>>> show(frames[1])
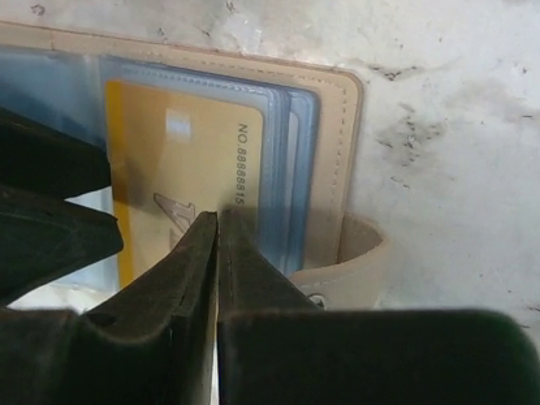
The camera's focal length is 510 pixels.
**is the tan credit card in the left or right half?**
Left

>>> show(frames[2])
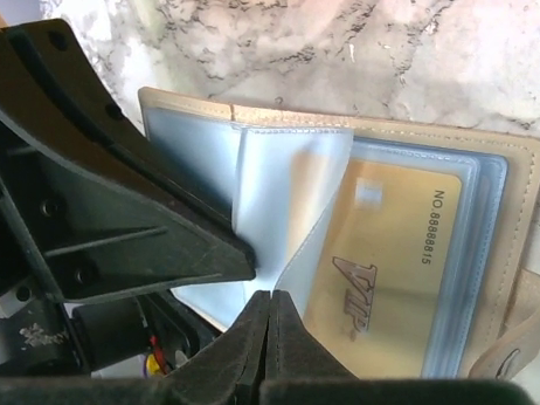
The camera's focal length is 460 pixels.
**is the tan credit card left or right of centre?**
Right

